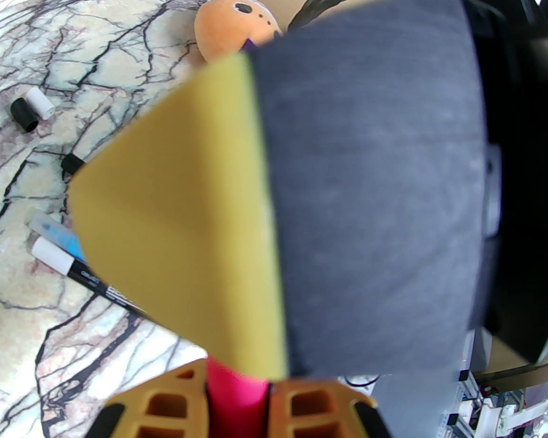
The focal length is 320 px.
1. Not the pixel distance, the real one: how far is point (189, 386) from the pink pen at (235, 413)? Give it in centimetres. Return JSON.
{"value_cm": 1.4}
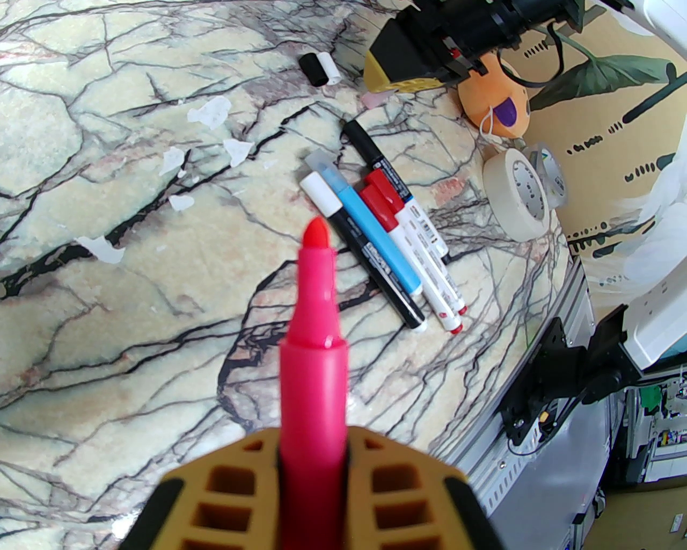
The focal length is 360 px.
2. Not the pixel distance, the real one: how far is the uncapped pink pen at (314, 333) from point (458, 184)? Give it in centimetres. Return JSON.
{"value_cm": 33.4}
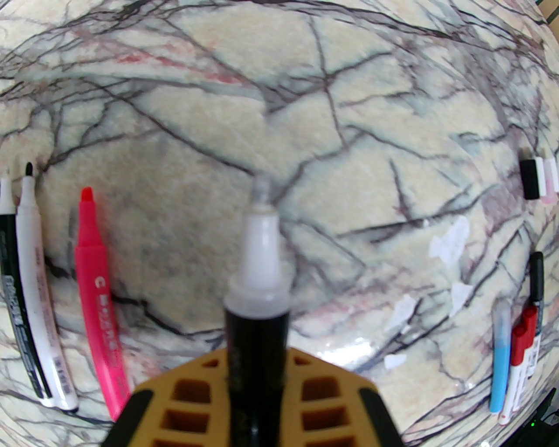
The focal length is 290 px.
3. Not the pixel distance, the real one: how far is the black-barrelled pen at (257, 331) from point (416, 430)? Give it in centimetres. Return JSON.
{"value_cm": 19.4}
